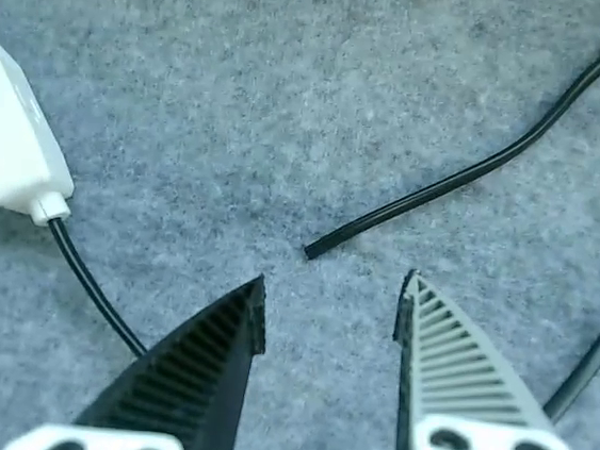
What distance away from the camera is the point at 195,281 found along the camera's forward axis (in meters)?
0.15

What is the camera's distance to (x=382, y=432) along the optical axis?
0.485 feet

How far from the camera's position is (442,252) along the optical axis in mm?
157

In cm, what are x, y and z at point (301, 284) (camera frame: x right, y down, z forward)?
(0.0, 1.9, 15.3)

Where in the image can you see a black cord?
(454, 179)

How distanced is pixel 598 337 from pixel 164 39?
17.2 cm

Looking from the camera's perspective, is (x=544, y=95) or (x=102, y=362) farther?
(x=544, y=95)

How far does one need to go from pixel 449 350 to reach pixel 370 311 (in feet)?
0.18

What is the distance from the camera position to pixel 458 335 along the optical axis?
10.3cm

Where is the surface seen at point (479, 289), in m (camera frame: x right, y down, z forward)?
(0.058, 0.021, 0.156)

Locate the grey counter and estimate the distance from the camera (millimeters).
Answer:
(274, 99), 162 millimeters

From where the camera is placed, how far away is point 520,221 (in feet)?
0.52

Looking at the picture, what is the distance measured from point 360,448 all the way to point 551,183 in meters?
0.11

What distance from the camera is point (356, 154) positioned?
160mm

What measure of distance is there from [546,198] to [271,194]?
9.1cm

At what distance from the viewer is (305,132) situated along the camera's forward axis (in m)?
0.16

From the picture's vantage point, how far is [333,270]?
15.4cm
